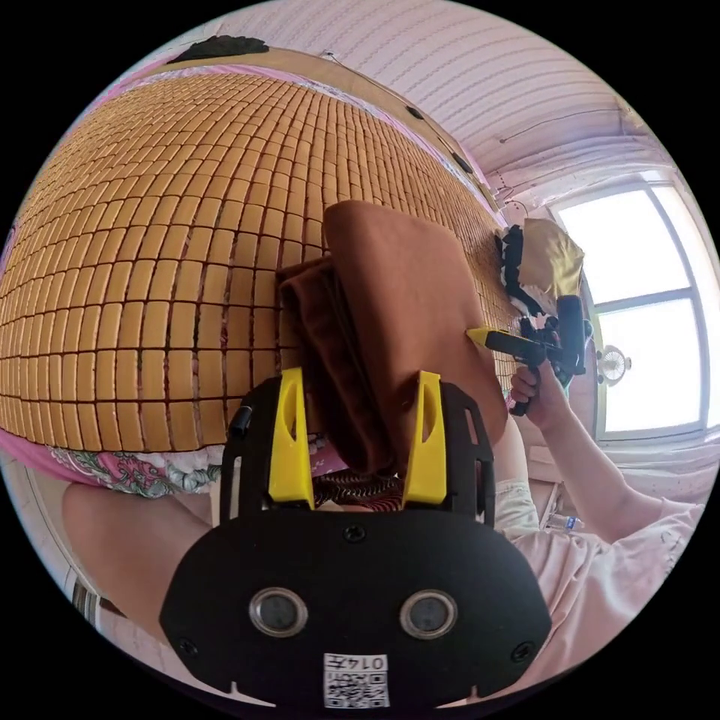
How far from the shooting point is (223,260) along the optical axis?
0.17 metres

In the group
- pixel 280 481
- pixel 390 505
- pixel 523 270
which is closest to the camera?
pixel 280 481

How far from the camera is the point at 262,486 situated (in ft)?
0.20

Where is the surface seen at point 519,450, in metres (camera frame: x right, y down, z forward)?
(0.404, 0.214, 0.432)

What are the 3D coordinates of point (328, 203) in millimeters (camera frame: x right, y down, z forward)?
(-52, -247, 261)

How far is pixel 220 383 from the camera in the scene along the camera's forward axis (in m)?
0.17

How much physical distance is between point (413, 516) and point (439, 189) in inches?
32.19

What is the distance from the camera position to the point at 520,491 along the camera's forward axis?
326 mm

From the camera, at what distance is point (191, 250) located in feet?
0.50

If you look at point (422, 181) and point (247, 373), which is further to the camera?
point (422, 181)

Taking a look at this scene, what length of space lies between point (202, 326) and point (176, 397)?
6.9 cm

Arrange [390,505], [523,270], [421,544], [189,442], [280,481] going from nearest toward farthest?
[421,544] < [280,481] < [189,442] < [390,505] < [523,270]

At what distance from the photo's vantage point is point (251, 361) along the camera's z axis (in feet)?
0.61

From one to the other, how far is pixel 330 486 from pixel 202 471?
371mm

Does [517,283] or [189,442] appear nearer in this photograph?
[189,442]

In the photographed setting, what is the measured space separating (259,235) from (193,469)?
0.26m

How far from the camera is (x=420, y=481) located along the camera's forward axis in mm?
64

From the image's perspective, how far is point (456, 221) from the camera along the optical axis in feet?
1.74

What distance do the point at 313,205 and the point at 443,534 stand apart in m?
0.35

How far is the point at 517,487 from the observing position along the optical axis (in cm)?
33.3

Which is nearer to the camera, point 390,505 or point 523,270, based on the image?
point 390,505

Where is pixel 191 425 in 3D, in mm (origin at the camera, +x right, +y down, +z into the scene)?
(-152, 52, 146)

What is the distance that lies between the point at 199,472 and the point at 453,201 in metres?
0.93
